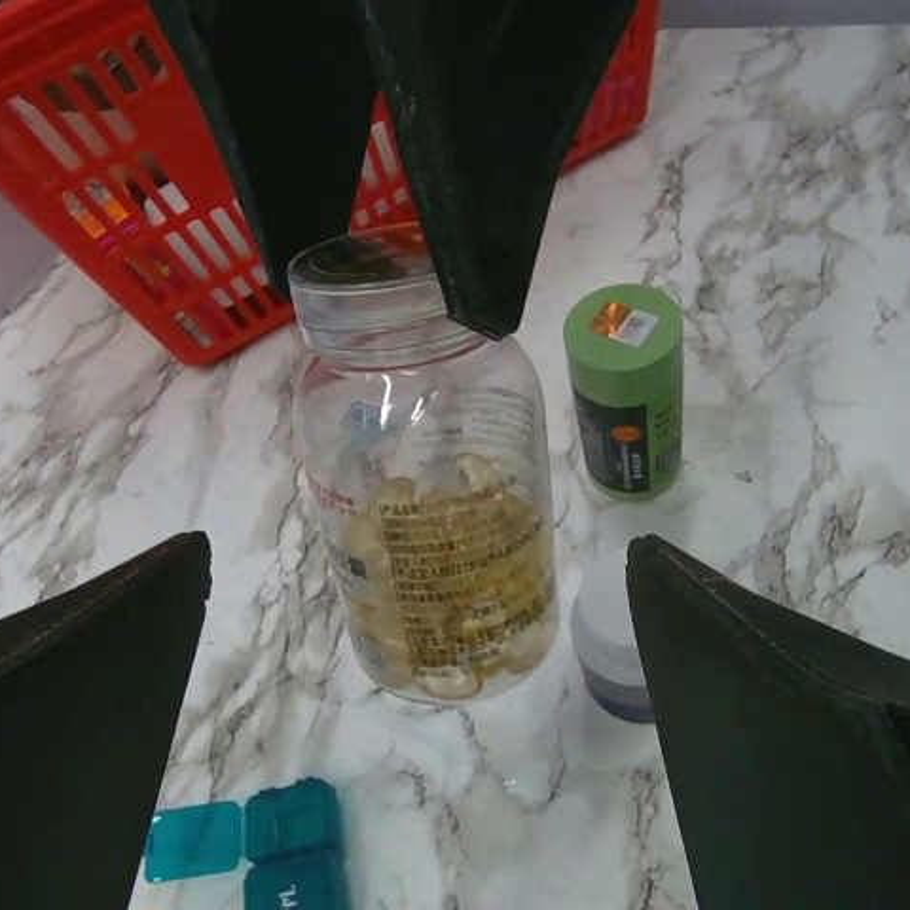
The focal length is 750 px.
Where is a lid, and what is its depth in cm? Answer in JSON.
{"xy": [603, 634], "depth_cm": 26.1}
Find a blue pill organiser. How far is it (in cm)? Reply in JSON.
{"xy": [287, 829], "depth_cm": 31.5}
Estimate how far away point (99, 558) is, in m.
0.451
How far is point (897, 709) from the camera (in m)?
0.066
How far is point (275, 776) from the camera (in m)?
0.349
